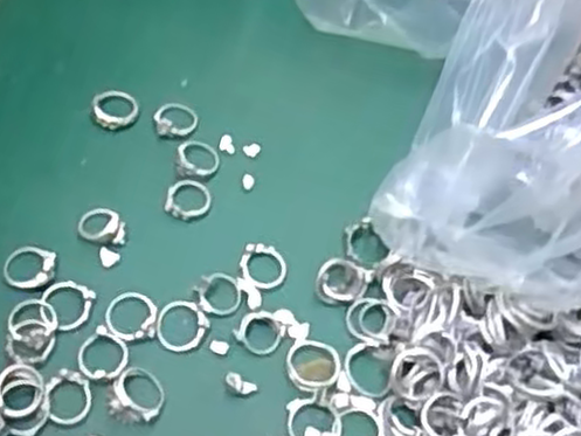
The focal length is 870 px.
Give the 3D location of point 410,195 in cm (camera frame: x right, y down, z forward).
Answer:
(5.0, -1.0, 38.1)

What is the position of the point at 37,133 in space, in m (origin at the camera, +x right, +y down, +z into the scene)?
(-0.122, -0.040, 0.406)

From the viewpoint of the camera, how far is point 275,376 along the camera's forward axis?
0.36 metres

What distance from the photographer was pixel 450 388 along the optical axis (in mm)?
352

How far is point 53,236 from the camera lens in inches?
14.98

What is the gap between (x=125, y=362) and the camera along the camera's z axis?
0.35 meters

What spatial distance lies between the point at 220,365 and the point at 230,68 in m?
0.16

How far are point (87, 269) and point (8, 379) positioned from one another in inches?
2.38

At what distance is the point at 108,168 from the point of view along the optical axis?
15.93 inches

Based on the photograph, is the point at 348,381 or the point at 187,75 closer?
the point at 348,381

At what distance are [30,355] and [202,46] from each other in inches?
7.39

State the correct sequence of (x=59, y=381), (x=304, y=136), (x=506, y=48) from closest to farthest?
(x=59, y=381) < (x=506, y=48) < (x=304, y=136)

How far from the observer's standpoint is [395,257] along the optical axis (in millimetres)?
378

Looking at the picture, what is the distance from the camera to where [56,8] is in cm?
44.7

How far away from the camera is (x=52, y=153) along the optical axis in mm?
404

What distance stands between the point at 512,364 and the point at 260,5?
22.3 cm

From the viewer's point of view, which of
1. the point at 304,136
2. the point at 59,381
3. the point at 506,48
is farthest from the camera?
the point at 304,136

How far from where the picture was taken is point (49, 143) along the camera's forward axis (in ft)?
1.33

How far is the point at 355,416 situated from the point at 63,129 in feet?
0.62

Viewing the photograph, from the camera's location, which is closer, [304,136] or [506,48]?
[506,48]

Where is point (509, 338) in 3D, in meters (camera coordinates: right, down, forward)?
(0.084, 0.046, 0.363)

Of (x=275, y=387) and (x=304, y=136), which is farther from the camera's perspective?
(x=304, y=136)

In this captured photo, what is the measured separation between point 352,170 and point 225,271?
0.08 metres
